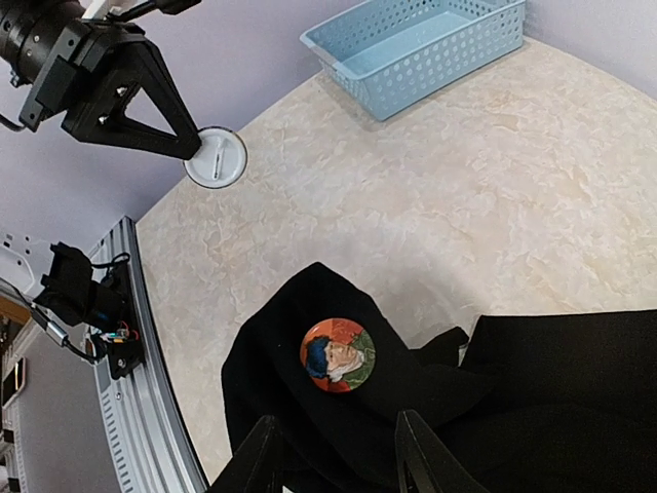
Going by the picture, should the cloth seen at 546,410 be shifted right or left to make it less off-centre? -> left
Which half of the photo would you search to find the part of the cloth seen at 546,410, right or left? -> right
